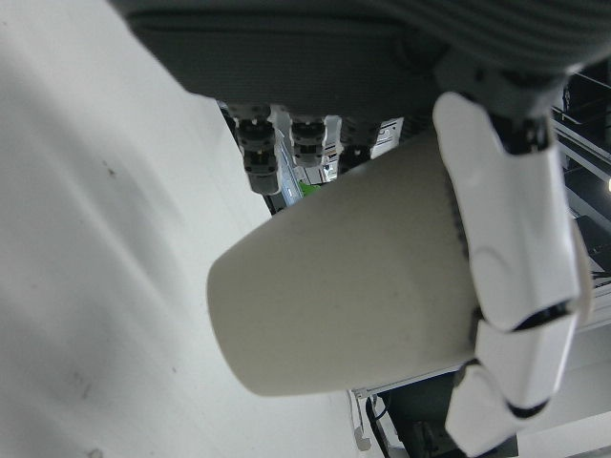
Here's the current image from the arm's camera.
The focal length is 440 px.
Q1. What's the depth of the cup at (352, 306) in this frame? Spell it out.
A1. one hundred ten millimetres

